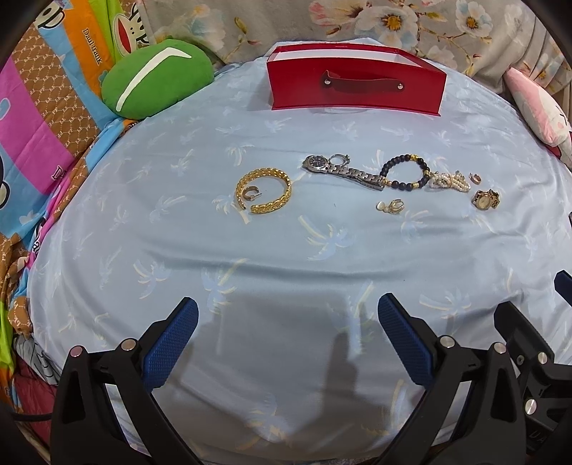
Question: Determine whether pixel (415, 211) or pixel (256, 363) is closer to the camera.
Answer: pixel (256, 363)

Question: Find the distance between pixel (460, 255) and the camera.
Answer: 15.2 centimeters

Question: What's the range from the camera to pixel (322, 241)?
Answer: 18.1 centimeters

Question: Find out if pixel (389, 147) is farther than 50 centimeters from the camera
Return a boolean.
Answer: false

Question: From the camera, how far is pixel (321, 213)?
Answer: 19.8 centimeters

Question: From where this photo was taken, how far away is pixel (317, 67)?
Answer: 27.6 centimeters

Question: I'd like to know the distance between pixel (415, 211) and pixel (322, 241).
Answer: 9.9 centimeters

